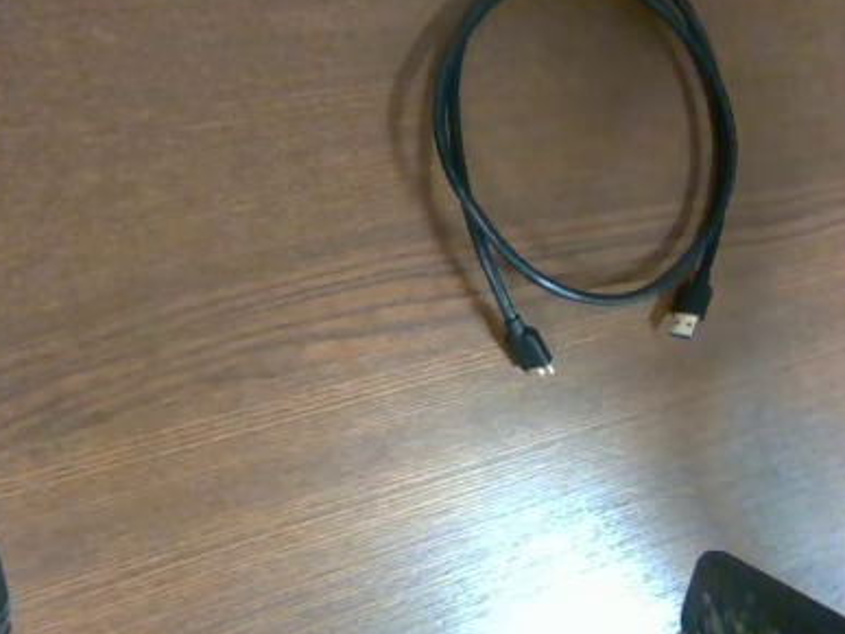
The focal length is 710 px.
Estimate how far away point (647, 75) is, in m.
0.368
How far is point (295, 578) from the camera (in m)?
0.303
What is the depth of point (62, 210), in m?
0.276
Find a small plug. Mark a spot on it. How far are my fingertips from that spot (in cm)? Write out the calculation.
Where the fingertips would meet: pixel (352, 585), depth: about 9.5 cm
Small plug: pixel (529, 353), depth: about 33.5 cm
Forward = object depth - fingertip depth = 33.5 - 9.5 = 24.0 cm
Right of the fingertips: about 8.1 cm
Down from the fingertips: about -2.5 cm
Distance = sqrt(forward^2 + right^2 + down^2) = sqrt(24.0^2 + 8.1^2 + (-2.5)^2) = 25.5 cm
